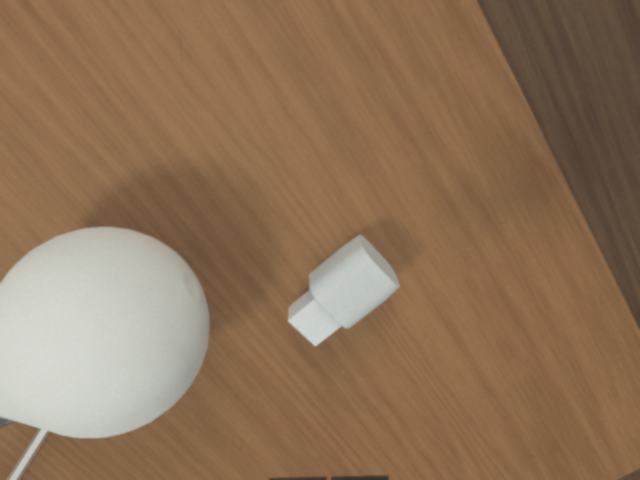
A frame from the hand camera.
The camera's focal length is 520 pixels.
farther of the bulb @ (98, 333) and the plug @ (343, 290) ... The plug
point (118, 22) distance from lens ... 14.5 centimeters
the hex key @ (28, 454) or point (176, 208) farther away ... The hex key @ (28, 454)
